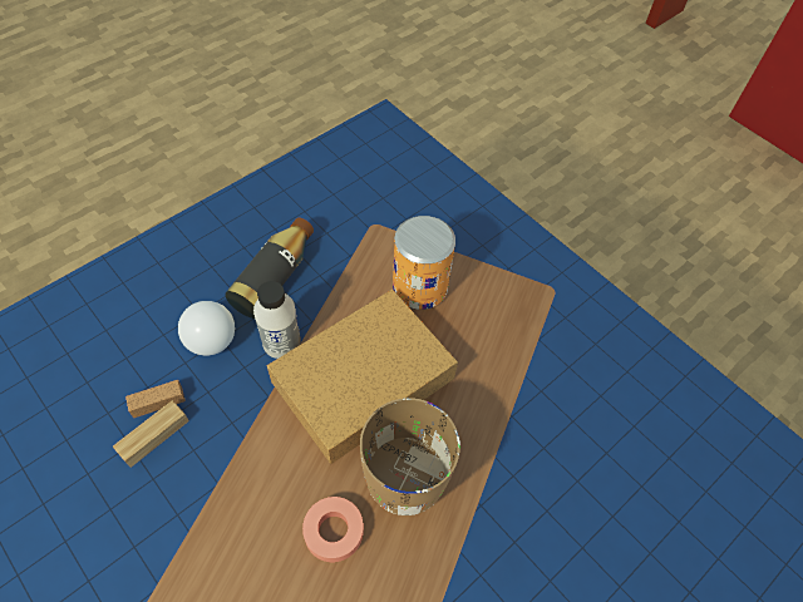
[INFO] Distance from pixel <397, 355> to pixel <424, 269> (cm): 10.8
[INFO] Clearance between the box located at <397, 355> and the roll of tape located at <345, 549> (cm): 4.3
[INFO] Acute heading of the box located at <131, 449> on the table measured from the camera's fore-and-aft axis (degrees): 41
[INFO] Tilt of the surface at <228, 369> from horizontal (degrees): 0
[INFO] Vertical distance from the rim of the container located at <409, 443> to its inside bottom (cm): 9.3
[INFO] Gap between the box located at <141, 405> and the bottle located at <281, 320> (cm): 10.7
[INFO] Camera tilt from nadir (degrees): 33
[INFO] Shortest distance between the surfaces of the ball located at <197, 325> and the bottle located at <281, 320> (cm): 3.0
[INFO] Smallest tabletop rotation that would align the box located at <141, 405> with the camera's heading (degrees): 65
